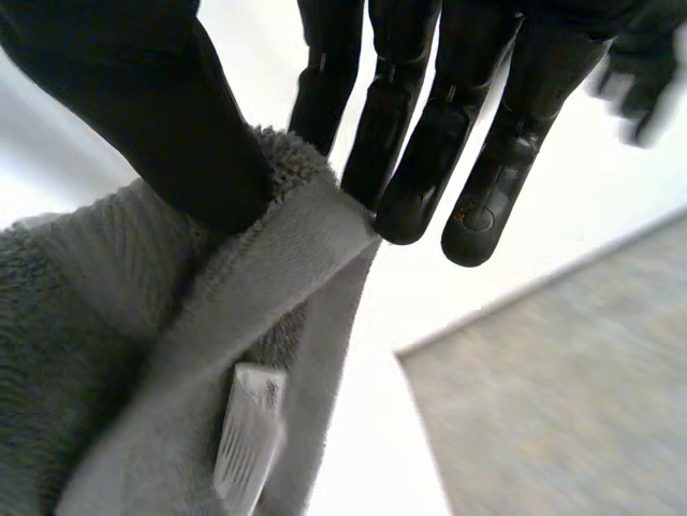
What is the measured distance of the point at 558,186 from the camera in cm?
66.9

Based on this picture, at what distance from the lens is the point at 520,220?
27.46 inches

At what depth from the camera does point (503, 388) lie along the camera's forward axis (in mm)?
676

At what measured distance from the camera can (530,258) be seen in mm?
748

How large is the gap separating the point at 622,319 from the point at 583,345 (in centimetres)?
7.1

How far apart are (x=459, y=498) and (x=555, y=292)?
1.235ft

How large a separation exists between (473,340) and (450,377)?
8.2cm

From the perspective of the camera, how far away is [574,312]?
0.699 meters

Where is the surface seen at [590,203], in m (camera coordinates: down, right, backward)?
(-0.084, 0.417, -0.698)

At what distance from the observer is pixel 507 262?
0.745 metres

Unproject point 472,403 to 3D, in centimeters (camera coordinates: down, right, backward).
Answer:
(24.2, 21.6, -68.5)

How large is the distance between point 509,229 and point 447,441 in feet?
1.173

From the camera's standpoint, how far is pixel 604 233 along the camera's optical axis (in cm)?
73.9

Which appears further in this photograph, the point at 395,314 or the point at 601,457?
the point at 395,314

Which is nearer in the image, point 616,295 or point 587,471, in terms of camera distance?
point 587,471

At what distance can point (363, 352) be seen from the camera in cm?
65.7

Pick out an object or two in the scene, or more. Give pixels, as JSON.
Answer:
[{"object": "towel", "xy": [129, 355]}, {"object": "white label", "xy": [246, 435]}]

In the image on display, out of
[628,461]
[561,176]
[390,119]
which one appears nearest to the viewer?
[390,119]
